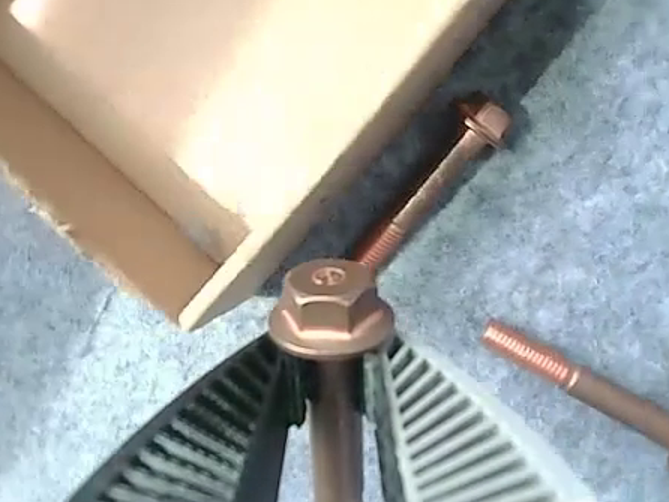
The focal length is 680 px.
distance between point (x=348, y=126) and the bolt seen at (x=330, y=316): 2.3 inches.
which farther point (x=39, y=391) vs the bolt seen at (x=330, y=316): Point (x=39, y=391).
point (x=348, y=126) vs point (x=297, y=137) farther: Point (x=297, y=137).
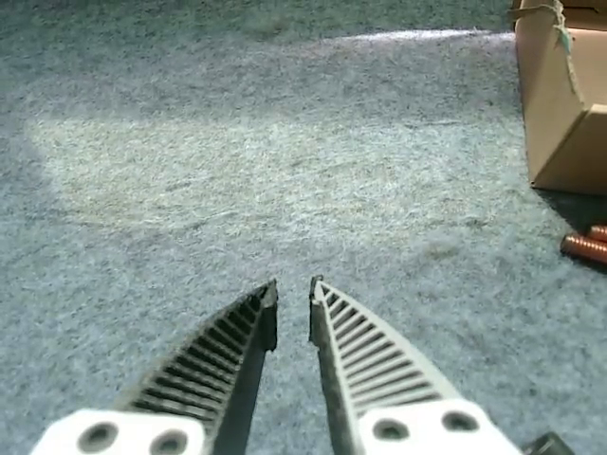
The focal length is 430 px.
distance between the box seen at (x=560, y=104) and point (x=31, y=405): 9.8 inches.
which farther point (x=355, y=381) vs point (x=31, y=405): Point (x=31, y=405).
